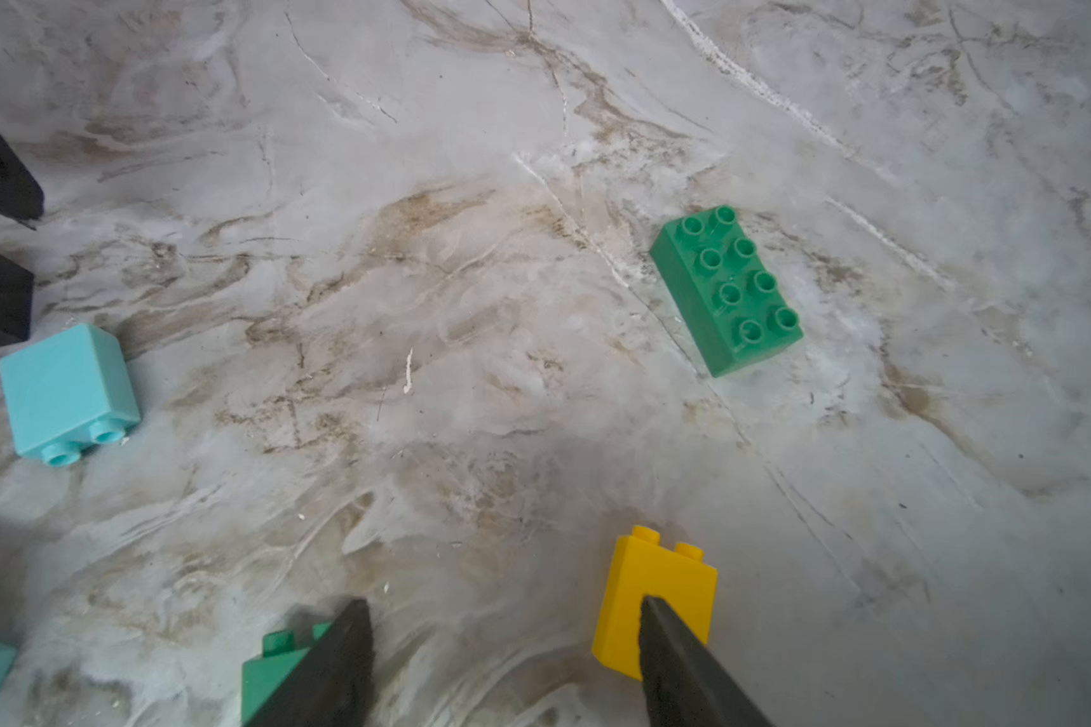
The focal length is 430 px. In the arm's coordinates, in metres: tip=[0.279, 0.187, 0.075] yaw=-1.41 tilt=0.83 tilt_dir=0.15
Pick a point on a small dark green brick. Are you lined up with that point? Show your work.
Small dark green brick: pixel (739, 319)
Spot straight below the gripper: (508, 598)
Error right in the image ≈ 0.091 m
Error up in the image ≈ 0.096 m
Image right, in the arm's axes = (cos(yaw), sin(yaw)) = (cos(-1.41), sin(-1.41)) = (0.160, -0.987)
Image up, in the arm's axes = (-sin(yaw), cos(yaw)) = (0.987, 0.160)
Move = error right × image right + error up × image up = 0.091 × (0.160, -0.987) + 0.096 × (0.987, 0.160) = (0.109, -0.074) m
Goal = tip + move = (0.279, 0.187) + (0.109, -0.074) = (0.388, 0.113) m
Length of the move = √(0.109² + (-0.074)²) = 0.132 m
Lined up (within 0.02 m)? 0.132 ≥ 0.02, so no
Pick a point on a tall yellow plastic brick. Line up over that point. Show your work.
Tall yellow plastic brick: pixel (650, 569)
Spot straight below the gripper: (508, 598)
Error right in the image ≈ 0.048 m
Error up in the image ≈ 0.009 m
Image right, in the arm's axes = (cos(yaw), sin(yaw)) = (cos(-1.41), sin(-1.41)) = (0.160, -0.987)
Image up, in the arm's axes = (-sin(yaw), cos(yaw)) = (0.987, 0.160)
Move = error right × image right + error up × image up = 0.048 × (0.160, -0.987) + 0.009 × (0.987, 0.160) = (0.017, -0.046) m
Goal = tip + move = (0.279, 0.187) + (0.017, -0.046) = (0.296, 0.141) m
Length of the move = √(0.017² + (-0.046)²) = 0.049 m
Lined up already (within 0.02 m)? 0.049 ≥ 0.02, so no
